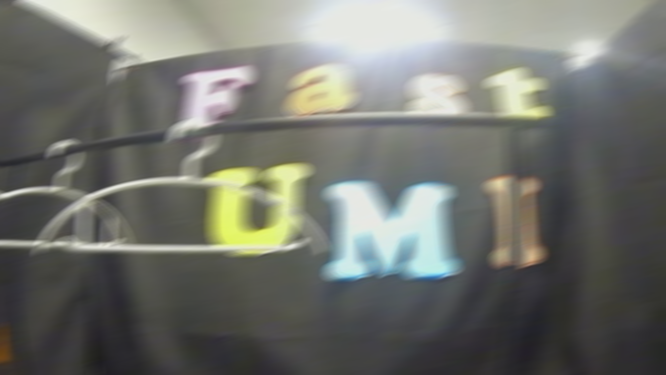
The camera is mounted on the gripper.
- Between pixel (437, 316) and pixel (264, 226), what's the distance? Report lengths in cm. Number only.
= 59
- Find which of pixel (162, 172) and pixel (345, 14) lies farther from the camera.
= pixel (345, 14)
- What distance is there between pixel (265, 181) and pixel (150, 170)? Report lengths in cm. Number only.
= 44
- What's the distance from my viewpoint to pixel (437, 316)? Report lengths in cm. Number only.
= 98
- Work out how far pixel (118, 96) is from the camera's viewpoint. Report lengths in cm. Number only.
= 138
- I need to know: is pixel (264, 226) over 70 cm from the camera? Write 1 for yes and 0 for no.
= 1
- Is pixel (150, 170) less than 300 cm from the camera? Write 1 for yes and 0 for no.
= 1
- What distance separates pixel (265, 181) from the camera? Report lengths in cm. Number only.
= 119
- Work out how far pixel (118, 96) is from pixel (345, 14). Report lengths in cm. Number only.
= 195
